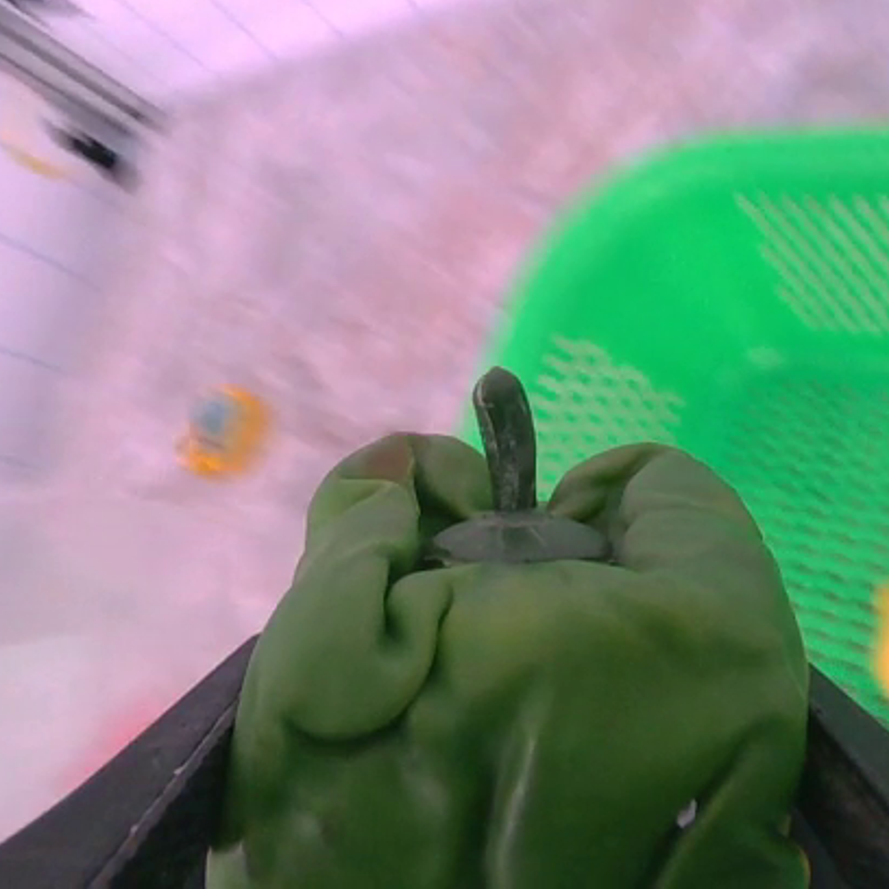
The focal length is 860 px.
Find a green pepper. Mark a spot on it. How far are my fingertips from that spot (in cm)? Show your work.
Where the fingertips would meet: at (512, 678), depth ≈ 9.5 cm
Green pepper: at (519, 683), depth ≈ 6.9 cm
Forward = object depth - fingertip depth = 6.9 - 9.5 = -2.6 cm
Right of the fingertips ≈ 0.0 cm
Down from the fingertips ≈ -0.9 cm
Straight-line distance = √(forward² + right² + down²) = √((-2.6)² + 0.0² + (-0.9)²) = 2.8 cm
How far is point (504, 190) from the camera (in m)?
0.453
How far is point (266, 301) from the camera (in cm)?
54.2
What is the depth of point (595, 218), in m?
0.285
